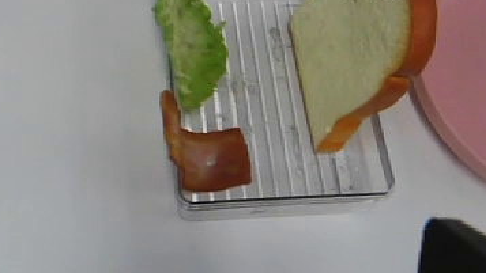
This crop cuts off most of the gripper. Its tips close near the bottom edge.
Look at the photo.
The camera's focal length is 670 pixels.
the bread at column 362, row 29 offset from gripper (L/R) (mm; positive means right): 120
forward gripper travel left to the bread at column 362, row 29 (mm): 293
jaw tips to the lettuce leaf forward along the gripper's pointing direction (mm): 362
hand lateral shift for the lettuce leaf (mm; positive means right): 21
